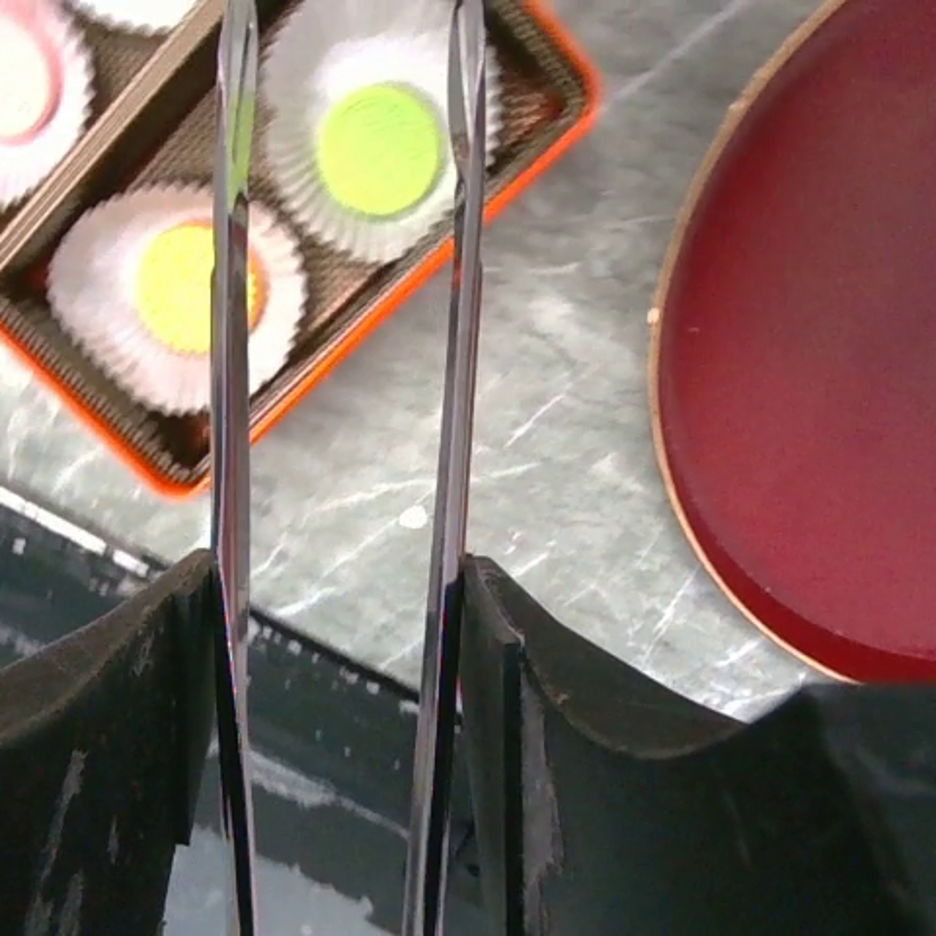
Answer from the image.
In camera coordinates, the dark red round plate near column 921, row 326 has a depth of 31.6 cm.
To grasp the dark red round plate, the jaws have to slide right.
